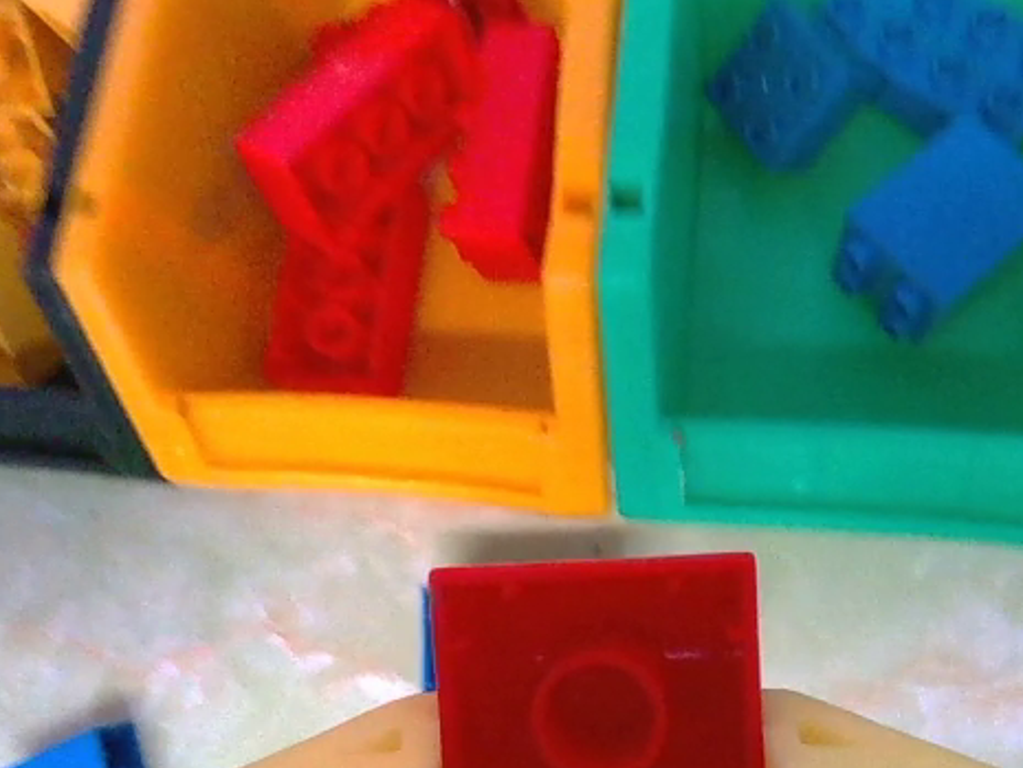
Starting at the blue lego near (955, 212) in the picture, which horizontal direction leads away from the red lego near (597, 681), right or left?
right
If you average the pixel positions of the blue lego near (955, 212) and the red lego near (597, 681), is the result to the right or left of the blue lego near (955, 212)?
left
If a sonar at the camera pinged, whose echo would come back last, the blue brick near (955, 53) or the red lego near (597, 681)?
the blue brick
